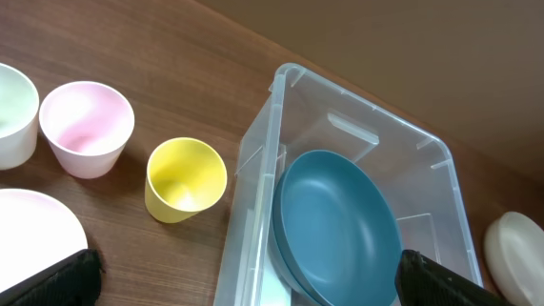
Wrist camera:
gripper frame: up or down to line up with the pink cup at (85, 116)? down
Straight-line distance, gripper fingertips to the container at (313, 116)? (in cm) 32.6
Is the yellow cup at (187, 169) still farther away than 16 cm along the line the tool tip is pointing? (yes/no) yes
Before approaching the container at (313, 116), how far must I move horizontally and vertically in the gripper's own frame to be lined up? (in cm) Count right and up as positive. 8.1, -5.8
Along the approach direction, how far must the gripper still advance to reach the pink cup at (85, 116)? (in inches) 9.2
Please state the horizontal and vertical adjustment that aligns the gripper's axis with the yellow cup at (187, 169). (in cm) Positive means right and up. -7.1, -9.4
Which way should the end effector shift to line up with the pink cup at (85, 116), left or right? left
